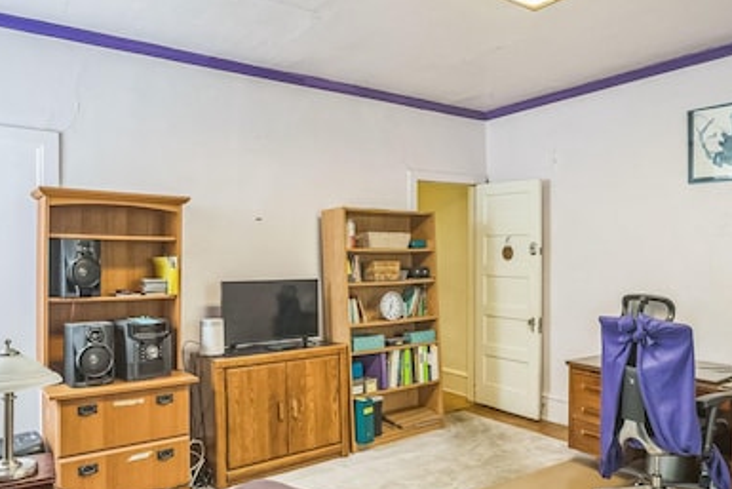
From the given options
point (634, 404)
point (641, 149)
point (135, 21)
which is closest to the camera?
point (634, 404)

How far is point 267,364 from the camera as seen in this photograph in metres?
3.61

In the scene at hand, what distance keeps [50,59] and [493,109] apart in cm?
345

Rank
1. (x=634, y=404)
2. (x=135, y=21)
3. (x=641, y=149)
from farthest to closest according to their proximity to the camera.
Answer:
(x=641, y=149)
(x=135, y=21)
(x=634, y=404)

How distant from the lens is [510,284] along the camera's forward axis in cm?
483

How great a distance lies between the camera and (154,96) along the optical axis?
3.68 meters

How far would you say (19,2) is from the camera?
121 inches

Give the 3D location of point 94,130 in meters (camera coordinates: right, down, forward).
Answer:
(-1.59, -0.67, 3.49)

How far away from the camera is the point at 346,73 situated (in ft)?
13.7

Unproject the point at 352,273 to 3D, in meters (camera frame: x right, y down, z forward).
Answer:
(-0.09, 0.21, 4.23)

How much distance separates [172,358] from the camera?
11.0 feet

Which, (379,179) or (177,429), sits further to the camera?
(379,179)

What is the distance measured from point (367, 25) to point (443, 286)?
3.02 m

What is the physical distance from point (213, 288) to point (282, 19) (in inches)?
69.0

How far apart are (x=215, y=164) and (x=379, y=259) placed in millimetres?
1458

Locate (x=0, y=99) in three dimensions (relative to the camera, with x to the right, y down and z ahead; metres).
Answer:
(-1.96, -0.78, 3.24)

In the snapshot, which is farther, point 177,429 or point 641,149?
point 641,149

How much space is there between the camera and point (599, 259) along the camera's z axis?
13.9 feet

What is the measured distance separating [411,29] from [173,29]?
4.52 ft

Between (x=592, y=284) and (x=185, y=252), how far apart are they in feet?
9.71

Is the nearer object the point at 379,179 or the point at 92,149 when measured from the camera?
the point at 92,149

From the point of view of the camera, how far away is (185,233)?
3.76 meters

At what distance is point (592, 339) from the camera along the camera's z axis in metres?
4.28
